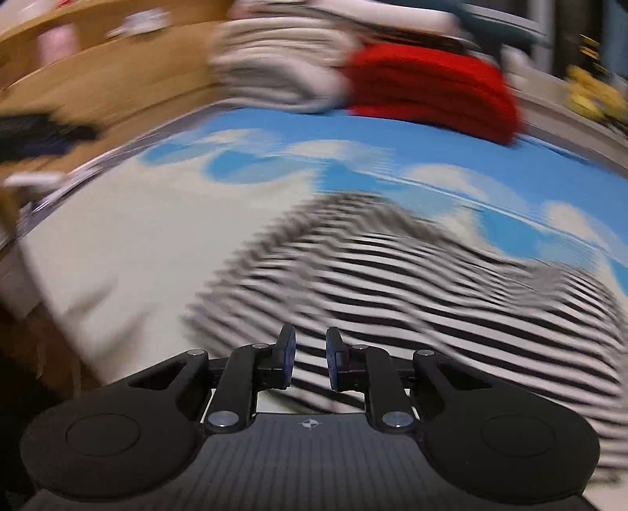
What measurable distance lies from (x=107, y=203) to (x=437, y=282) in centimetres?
67.4

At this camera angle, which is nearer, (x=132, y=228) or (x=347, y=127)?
(x=132, y=228)

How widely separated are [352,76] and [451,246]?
74.0 centimetres

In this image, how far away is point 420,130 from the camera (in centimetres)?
79.2

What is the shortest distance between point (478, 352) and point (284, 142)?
0.654 meters

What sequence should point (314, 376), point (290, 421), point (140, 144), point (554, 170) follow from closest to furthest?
1. point (290, 421)
2. point (314, 376)
3. point (554, 170)
4. point (140, 144)

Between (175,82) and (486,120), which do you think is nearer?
(486,120)

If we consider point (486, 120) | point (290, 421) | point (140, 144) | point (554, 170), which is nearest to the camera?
point (290, 421)

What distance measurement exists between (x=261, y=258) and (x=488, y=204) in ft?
1.345

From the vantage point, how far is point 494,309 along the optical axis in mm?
280

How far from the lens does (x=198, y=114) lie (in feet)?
3.484

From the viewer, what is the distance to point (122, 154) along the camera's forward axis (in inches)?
31.43

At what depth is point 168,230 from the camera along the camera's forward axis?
440mm

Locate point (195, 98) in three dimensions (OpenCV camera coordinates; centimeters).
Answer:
(-52.0, -70.0, 109.9)

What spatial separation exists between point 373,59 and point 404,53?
3.97 inches

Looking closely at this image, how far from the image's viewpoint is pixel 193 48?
95.9 centimetres

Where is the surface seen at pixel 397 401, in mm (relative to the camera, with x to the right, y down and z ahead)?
(20, 35, 63)

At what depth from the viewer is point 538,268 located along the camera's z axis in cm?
32.4

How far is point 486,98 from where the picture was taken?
2.195 feet

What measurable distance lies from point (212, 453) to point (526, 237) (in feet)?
1.672

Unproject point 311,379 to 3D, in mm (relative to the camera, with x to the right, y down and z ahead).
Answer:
(-3, 108, 241)

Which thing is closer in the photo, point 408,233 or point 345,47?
point 408,233

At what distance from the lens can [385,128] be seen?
2.630 ft
